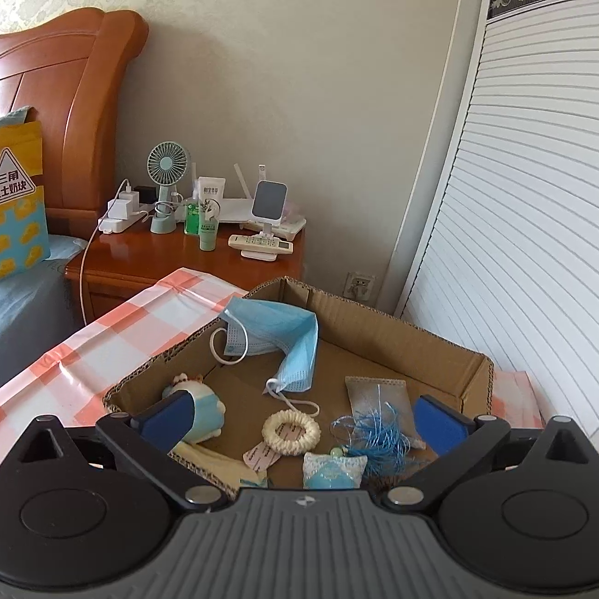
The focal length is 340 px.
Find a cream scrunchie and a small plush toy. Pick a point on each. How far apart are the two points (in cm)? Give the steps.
Cream scrunchie: pixel (308, 442), depth: about 26.2 cm
Small plush toy: pixel (208, 425), depth: about 24.1 cm
Difference across the image: about 7.7 cm
Depth difference = 26.2 - 24.1 = 2.1 cm
Total distance = sqrt(difference across the image^2 + depth difference^2) = sqrt(7.7^2 + 2.1^2) = 8.0 cm
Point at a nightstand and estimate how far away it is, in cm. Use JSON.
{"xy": [123, 263], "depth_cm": 61.4}
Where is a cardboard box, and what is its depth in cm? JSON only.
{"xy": [361, 342], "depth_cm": 38.6}
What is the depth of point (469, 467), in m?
0.07
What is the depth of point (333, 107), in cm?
77.3
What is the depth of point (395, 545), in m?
0.04
